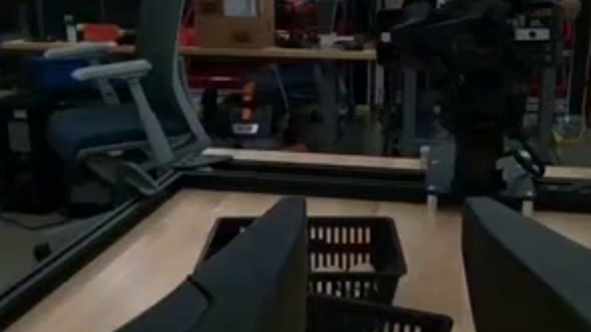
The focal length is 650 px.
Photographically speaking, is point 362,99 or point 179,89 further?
point 362,99

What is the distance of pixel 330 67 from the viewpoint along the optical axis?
3120mm

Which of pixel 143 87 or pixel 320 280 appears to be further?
pixel 143 87

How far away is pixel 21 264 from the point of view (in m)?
2.551

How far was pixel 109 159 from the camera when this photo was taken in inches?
92.40

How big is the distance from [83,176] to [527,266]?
8.026 ft

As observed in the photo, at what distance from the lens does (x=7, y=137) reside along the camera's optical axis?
9.946ft

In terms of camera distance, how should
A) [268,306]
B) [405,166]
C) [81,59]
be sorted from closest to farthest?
[268,306]
[405,166]
[81,59]

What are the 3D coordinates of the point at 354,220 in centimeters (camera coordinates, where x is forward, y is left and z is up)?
(58.0, -5.4, -4.7)

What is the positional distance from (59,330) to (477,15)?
16.58 inches

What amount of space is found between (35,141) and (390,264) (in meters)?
2.676

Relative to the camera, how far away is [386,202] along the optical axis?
0.770 meters

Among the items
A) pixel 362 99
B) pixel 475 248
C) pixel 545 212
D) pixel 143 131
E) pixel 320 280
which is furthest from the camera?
pixel 362 99

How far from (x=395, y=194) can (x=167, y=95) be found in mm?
1704

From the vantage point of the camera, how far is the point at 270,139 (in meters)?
2.717

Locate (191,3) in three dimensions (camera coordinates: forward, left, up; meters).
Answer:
(2.850, 0.448, 0.716)

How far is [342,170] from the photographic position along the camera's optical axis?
33.09 inches

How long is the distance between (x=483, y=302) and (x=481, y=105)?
2.089 feet

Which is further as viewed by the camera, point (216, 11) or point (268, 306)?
point (216, 11)

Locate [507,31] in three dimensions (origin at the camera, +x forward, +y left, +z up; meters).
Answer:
(0.537, -0.181, 0.115)

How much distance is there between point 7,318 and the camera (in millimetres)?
533

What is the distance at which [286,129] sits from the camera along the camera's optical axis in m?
2.877

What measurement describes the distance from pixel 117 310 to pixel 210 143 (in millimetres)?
1939
